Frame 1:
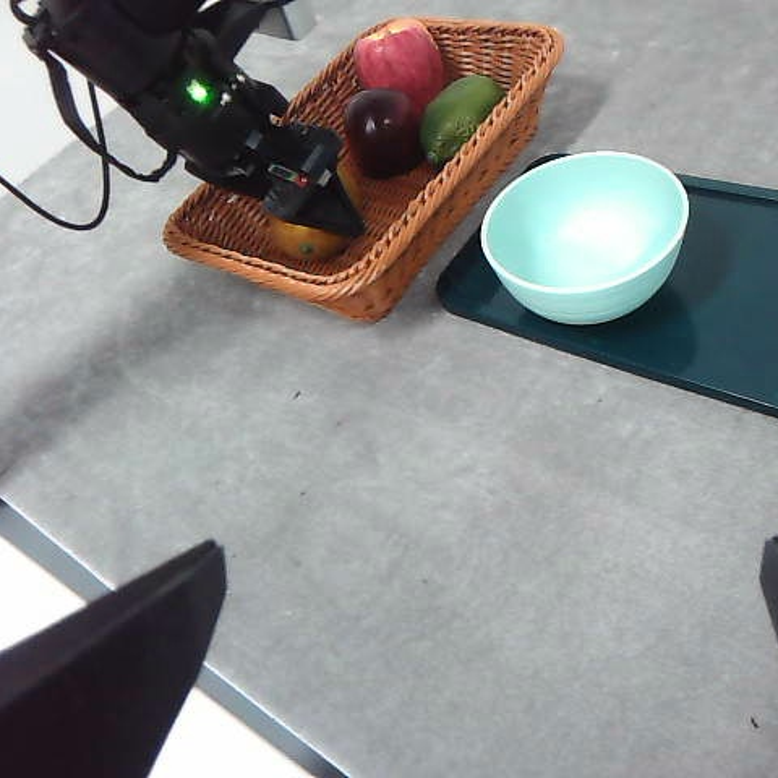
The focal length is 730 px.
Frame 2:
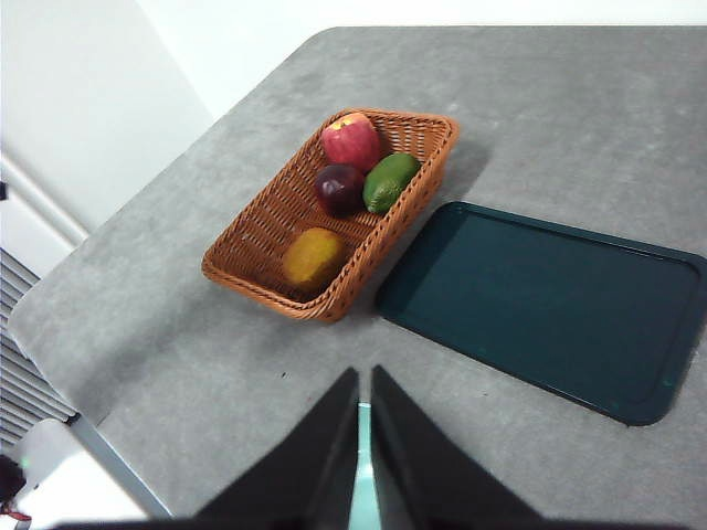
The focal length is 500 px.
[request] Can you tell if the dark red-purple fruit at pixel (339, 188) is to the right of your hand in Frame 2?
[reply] no
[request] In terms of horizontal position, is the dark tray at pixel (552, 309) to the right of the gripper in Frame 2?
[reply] yes
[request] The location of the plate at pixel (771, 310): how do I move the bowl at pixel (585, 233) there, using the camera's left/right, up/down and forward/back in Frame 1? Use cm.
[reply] right 9.9, down 5.5 and back 5.2
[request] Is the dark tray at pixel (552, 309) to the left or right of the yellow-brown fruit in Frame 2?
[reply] right
